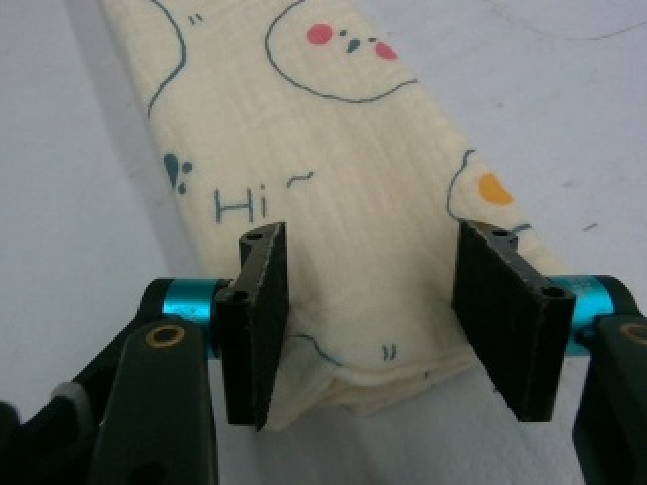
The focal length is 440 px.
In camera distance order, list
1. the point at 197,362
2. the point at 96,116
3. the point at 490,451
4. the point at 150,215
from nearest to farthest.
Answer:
the point at 197,362 < the point at 490,451 < the point at 150,215 < the point at 96,116

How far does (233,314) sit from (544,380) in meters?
0.048

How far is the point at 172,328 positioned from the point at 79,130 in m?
0.110

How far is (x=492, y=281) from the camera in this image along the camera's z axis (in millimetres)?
81

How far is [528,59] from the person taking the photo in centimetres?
15.1

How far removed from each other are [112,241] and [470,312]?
0.321 feet

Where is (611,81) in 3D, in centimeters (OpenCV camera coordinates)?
(9.6, -5.3, 14.4)

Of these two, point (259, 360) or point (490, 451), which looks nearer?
point (259, 360)

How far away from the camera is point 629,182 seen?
125mm

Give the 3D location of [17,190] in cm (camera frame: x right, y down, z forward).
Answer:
(-9.5, -1.6, 13.6)

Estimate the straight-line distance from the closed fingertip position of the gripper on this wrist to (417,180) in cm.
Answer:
2.7

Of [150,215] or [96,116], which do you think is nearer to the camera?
[150,215]

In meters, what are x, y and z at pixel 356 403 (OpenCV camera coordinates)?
(0.008, 0.036, 0.099)

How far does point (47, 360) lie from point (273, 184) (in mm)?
72

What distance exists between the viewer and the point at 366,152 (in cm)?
12.4

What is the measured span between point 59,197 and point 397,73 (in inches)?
4.33

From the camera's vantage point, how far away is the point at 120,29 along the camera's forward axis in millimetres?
154

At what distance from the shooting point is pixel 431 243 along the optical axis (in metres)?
0.104

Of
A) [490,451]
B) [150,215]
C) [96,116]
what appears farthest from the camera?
[96,116]

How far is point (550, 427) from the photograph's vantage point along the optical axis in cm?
9.5

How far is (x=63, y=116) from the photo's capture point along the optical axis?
15.1 cm

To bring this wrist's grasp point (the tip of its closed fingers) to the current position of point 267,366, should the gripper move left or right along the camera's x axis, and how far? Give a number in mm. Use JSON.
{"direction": "left", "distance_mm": 19}

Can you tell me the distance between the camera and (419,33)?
16.1 centimetres

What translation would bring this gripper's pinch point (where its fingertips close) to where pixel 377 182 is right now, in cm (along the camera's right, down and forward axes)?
(0.5, -2.2, 0.5)

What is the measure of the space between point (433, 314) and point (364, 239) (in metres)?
0.024

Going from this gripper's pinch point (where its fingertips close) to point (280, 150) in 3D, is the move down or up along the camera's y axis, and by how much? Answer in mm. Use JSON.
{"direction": "up", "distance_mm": 33}

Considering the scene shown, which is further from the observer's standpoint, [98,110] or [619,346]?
[98,110]
